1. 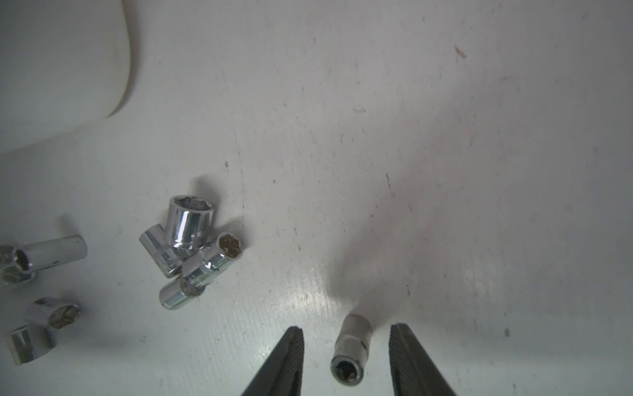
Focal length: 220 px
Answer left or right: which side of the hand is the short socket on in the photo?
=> Left
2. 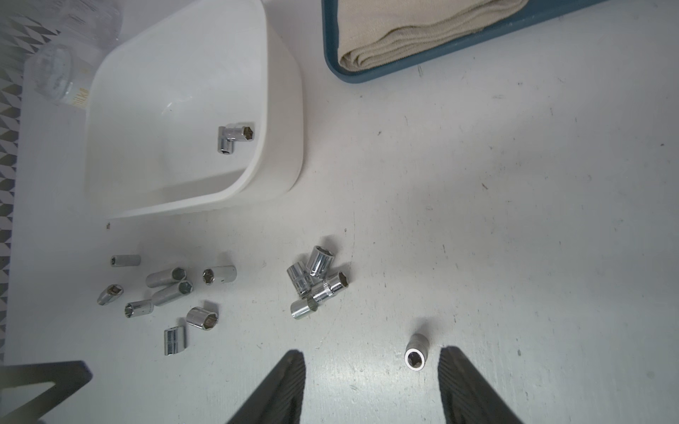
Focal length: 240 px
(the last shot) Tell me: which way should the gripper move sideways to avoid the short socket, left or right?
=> Right
